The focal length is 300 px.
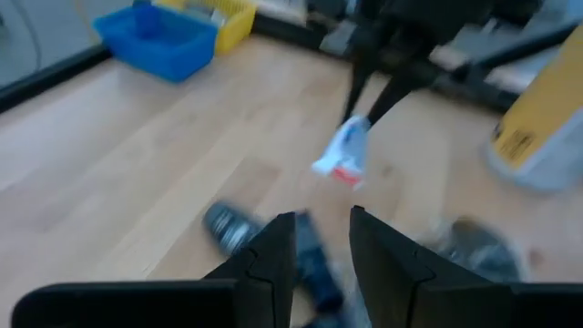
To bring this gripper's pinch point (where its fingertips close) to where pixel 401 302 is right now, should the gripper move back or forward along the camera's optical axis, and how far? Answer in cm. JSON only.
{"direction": "back", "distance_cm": 4.4}

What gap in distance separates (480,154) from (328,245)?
0.271 metres

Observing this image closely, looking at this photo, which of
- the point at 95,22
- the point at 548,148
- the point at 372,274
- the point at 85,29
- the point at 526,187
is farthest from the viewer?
the point at 85,29

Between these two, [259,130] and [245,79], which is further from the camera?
[245,79]

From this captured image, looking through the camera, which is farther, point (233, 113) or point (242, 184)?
point (233, 113)

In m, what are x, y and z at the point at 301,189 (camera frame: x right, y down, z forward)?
(0.008, 0.026, 0.336)

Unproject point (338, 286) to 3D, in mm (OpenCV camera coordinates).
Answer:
(37, 100, 246)

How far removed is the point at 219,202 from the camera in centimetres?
28.7

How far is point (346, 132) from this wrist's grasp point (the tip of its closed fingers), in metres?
0.121

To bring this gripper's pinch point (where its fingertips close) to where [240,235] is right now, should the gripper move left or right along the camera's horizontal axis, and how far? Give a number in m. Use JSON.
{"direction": "left", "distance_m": 0.055}

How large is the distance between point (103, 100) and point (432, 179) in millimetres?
450

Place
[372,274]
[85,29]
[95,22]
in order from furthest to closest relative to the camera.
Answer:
[85,29] > [95,22] > [372,274]

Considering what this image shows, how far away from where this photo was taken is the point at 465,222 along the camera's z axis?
0.324 m

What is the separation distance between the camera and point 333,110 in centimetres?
44.0

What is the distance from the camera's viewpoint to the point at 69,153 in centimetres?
33.7

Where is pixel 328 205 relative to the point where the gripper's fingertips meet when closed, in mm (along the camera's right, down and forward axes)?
(28, 23, 216)

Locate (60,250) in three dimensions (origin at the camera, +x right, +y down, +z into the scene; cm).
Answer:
(-21.1, 7.5, 26.3)

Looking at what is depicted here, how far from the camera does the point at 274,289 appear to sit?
6.1 cm

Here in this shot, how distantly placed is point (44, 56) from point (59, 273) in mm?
2330

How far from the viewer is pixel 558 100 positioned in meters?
0.308

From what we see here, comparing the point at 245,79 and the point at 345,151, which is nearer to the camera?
the point at 345,151

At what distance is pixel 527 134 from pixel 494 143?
0.158ft

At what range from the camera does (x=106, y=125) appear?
0.372m

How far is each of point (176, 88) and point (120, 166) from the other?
15.7 centimetres

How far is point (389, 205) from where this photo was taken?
0.334 meters

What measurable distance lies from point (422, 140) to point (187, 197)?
31.8cm

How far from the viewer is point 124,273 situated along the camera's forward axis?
0.256 meters
